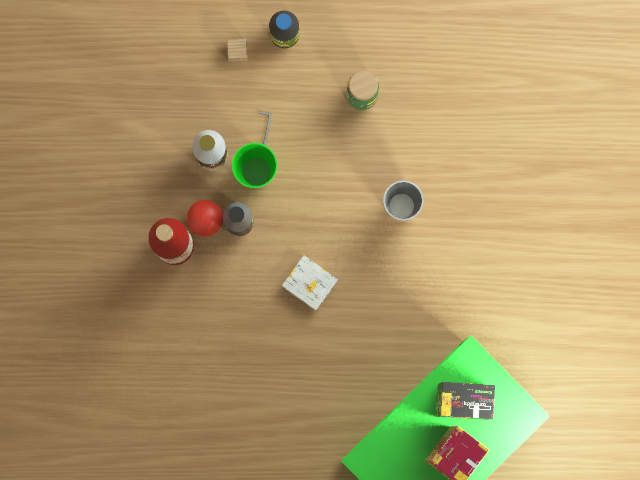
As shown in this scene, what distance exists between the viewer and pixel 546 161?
4546 mm

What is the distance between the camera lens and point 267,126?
454.8 cm

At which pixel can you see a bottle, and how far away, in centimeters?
(171,241), 428.8 centimeters

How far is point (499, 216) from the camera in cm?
453.7

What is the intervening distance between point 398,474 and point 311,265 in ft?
1.619

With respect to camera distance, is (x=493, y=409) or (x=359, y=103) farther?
(x=359, y=103)

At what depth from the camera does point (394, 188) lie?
446.8cm

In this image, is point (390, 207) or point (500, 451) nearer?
point (500, 451)

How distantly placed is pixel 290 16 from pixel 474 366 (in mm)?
779

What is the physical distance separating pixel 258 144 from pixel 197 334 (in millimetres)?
399

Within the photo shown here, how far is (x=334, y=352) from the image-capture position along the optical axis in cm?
451.4

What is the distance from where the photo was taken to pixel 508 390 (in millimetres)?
4249

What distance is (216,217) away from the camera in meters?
4.478

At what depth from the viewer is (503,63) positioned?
4563 millimetres

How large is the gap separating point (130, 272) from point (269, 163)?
34.9 cm

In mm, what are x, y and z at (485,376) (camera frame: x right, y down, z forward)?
(307, 253, 4251)

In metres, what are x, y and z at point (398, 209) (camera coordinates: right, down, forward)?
(0.155, -0.060, 4.534)
